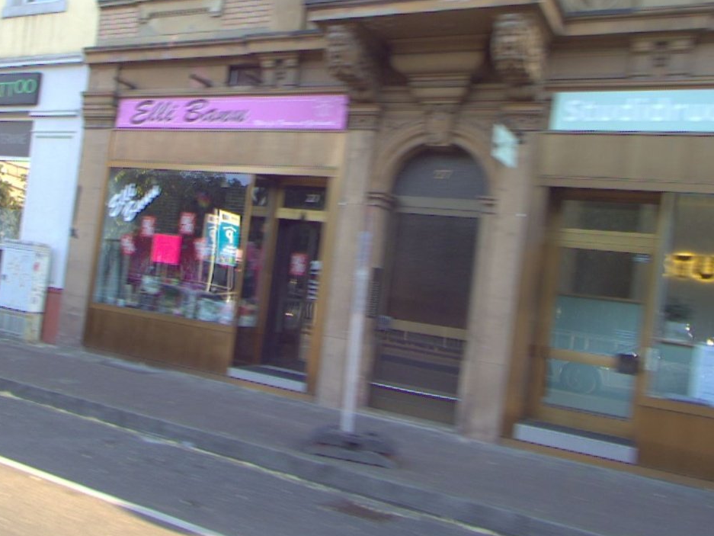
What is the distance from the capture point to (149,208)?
41.8 ft

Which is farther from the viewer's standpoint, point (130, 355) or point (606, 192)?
point (130, 355)

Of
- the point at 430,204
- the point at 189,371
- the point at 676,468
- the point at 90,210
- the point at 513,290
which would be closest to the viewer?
the point at 676,468

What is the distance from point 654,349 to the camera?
8057mm

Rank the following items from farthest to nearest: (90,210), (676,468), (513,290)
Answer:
(90,210)
(513,290)
(676,468)

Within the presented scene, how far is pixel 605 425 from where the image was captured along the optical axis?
28.4 ft

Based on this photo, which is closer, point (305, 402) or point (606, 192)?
point (606, 192)

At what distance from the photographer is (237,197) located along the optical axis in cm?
1522

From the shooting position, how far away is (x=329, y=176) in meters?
9.53

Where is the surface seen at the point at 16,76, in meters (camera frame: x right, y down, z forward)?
(-5.69, -3.08, 12.05)

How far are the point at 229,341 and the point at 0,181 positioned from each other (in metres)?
9.70

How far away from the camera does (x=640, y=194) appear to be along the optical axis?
8.67m

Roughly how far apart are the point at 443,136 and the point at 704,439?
4.09 metres

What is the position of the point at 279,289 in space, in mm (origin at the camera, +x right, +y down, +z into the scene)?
(-1127, 291, 10712)

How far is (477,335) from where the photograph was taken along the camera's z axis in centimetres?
870

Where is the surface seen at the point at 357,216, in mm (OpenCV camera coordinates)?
(-17, -611, 9344)

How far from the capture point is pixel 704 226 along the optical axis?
1101cm

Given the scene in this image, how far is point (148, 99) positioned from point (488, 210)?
17.6ft

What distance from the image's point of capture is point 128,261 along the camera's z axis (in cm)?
1179

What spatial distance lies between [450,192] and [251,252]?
341 centimetres

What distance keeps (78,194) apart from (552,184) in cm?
709

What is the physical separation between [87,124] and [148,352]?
11.9 ft

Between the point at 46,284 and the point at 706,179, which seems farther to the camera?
the point at 46,284
